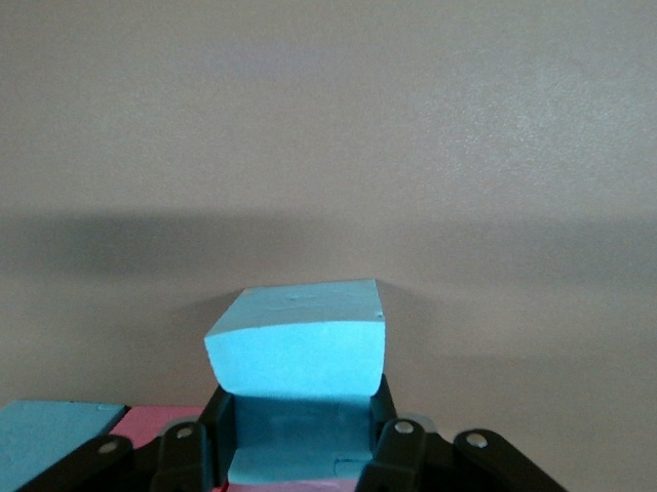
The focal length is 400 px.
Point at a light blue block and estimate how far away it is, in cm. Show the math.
Location: (309, 340)
Edges: (207, 347), (384, 336)
Size in the image = sqrt((384 - 207)^2 + (347 - 336)^2) = 177 px
Actual size: about 5.9 cm
Distance = focal length * actual size / size in the image = 400 * 5.9 / 177 = 13.3 cm
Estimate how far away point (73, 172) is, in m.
0.188
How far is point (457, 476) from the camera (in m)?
0.102
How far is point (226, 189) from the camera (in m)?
0.186
